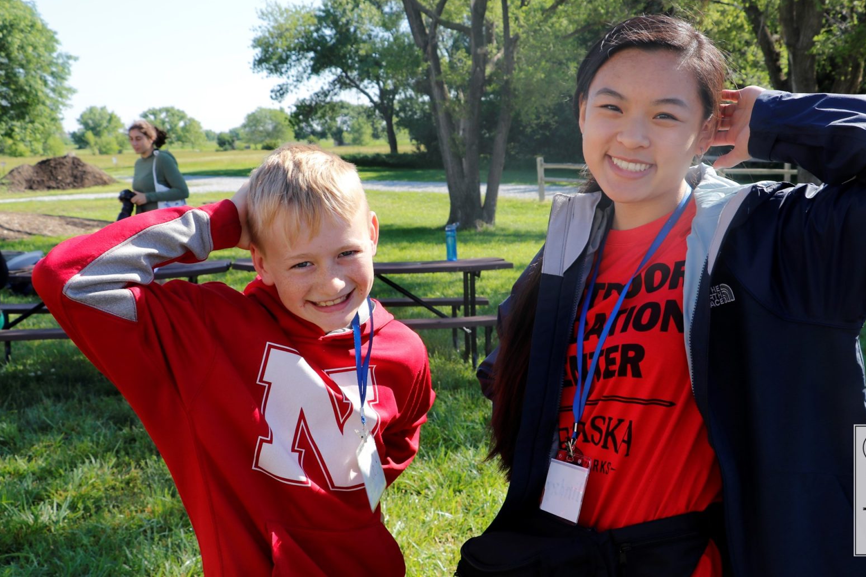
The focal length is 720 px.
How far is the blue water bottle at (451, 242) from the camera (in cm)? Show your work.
Edges: (451, 223), (451, 261)
Actual size ≈ 34.0 cm
Apparent size = 261 − 223 = 38 px
Depth = focal length × actual size ÷ apparent size = 720 × 34.0 ÷ 38 = 644.2 cm
